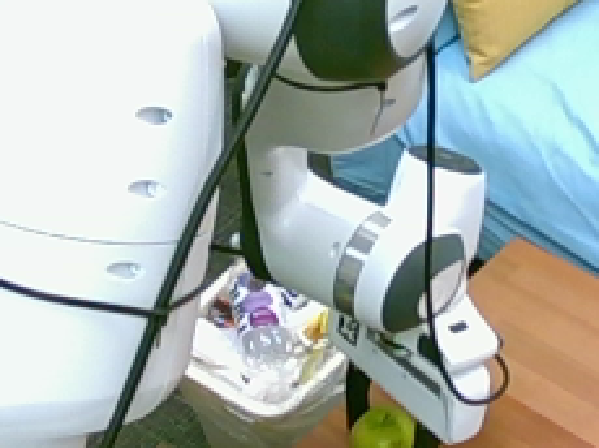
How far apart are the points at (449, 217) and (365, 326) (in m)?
0.202
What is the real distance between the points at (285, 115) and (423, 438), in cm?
41.6
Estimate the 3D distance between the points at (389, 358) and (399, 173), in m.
0.198
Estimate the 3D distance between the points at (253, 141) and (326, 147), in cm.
9.2
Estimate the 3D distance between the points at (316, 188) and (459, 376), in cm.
21.7
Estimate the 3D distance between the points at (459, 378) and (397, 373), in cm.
8.8
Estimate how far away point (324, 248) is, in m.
0.836
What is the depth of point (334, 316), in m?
1.055
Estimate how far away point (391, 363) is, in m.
1.002
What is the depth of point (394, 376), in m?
1.004
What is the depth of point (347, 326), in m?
1.043
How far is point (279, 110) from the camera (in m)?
0.696
